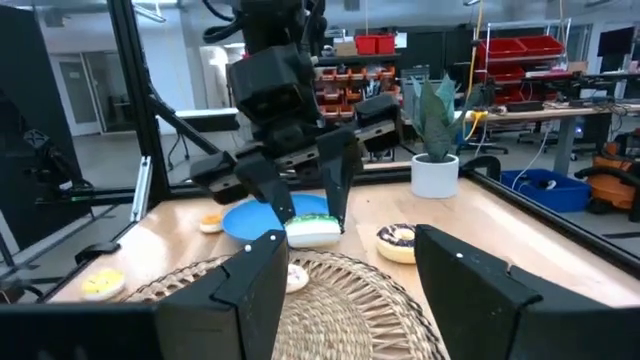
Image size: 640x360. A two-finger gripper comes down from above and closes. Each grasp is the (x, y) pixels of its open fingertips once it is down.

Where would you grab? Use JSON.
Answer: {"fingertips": [[71, 301], [134, 278]]}

